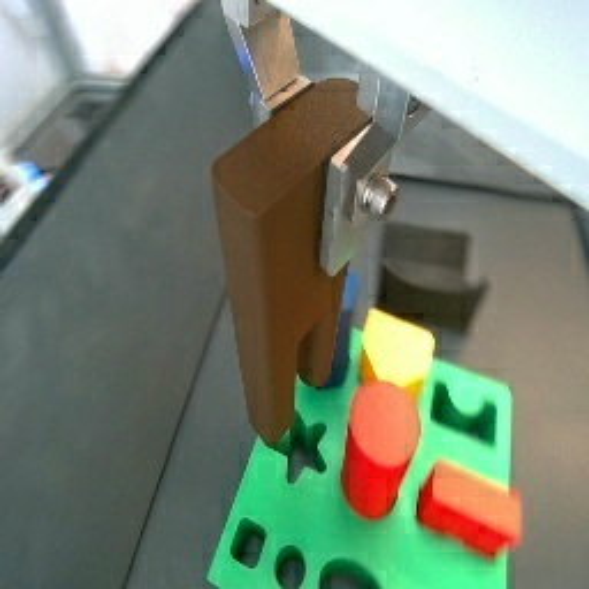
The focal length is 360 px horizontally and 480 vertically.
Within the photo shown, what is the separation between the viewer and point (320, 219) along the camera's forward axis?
13.8 centimetres

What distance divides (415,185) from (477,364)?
0.869 ft

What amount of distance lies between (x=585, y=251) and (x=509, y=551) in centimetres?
36.0

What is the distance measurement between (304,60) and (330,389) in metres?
0.46

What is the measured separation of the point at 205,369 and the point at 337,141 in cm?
37.1

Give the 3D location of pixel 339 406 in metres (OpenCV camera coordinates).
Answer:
(0.053, 0.084, 0.370)

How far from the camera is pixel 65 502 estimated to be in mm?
325

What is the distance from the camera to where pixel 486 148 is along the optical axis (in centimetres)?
57.9

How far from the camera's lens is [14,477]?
30.4cm

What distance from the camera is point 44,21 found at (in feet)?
2.63

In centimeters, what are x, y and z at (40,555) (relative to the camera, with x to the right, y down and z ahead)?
(-21.2, 16.6, 30.5)

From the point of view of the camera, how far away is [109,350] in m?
0.38

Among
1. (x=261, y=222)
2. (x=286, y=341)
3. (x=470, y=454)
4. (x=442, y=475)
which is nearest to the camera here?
(x=261, y=222)

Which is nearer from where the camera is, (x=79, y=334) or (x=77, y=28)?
(x=79, y=334)

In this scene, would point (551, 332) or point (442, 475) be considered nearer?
point (442, 475)

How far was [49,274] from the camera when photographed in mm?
356

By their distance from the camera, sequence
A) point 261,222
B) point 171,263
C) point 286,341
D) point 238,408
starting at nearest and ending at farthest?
point 261,222, point 286,341, point 238,408, point 171,263

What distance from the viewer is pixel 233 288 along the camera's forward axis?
149 millimetres

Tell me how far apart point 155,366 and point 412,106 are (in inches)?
14.76

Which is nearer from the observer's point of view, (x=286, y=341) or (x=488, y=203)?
(x=286, y=341)

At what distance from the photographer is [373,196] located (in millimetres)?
120

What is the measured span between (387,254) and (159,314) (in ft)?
1.04

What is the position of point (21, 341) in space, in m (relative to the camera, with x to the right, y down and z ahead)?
(-0.245, 0.031, 0.328)
